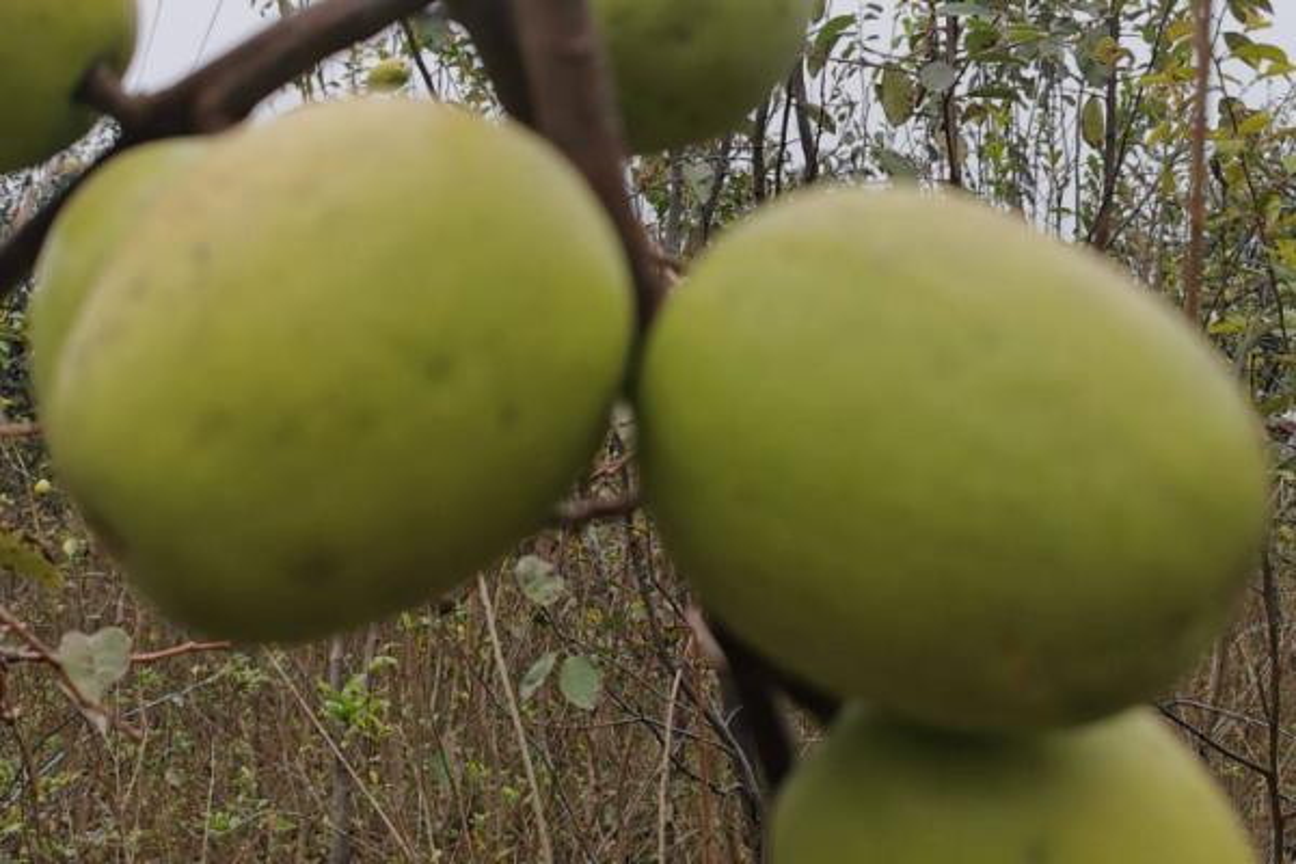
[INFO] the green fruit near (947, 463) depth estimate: 10.3in
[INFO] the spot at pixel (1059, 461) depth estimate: 10.3in
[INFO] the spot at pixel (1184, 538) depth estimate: 10.5in
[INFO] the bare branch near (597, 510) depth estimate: 13.1in
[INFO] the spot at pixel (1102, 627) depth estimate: 10.4in
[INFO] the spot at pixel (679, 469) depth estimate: 10.8in
